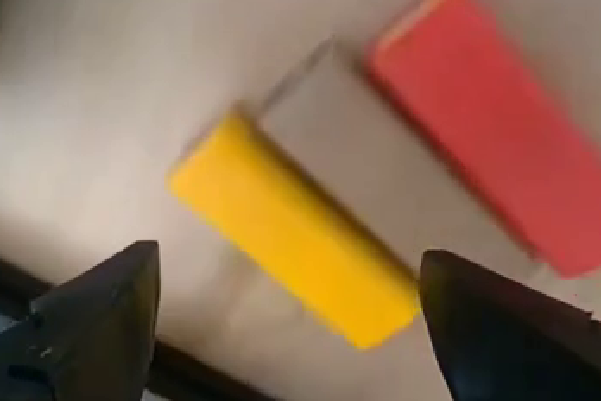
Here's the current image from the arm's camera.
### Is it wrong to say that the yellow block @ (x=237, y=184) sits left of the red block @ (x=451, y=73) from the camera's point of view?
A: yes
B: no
B

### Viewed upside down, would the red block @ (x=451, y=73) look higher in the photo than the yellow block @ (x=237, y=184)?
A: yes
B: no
B

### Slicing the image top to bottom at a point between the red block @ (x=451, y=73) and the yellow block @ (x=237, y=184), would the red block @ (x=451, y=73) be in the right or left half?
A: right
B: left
A

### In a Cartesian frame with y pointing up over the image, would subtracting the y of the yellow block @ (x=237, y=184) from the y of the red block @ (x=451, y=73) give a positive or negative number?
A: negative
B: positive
B

